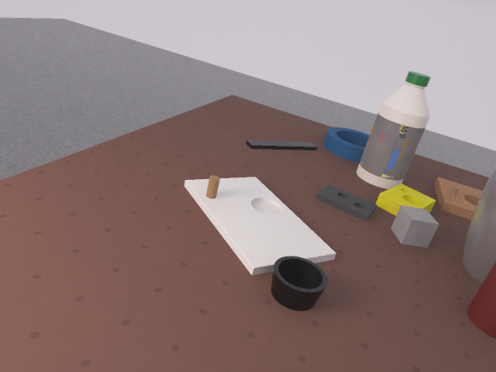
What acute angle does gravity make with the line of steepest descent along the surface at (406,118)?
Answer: 0 degrees
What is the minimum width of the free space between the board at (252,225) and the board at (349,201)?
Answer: 6.3 cm
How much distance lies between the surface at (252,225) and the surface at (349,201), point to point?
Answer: 16.0 cm
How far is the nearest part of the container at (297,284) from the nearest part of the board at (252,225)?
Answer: 1.0 cm
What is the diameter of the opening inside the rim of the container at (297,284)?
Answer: 3.8 cm
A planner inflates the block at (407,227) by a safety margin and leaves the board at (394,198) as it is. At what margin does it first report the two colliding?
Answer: 1.9 cm
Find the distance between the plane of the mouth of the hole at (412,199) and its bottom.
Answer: 0.6 cm
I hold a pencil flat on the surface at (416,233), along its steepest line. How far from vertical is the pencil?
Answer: 0 degrees
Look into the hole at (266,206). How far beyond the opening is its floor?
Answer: 0.5 cm
